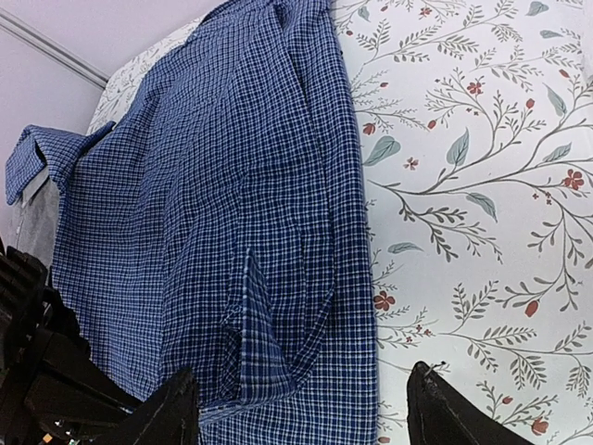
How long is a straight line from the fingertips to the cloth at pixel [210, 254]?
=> 7.8 in, roughly.
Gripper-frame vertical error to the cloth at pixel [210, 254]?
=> The gripper should go 2.2 in down.
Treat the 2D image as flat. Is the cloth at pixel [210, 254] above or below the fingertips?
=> In the 2D image, the cloth at pixel [210, 254] is above the fingertips.
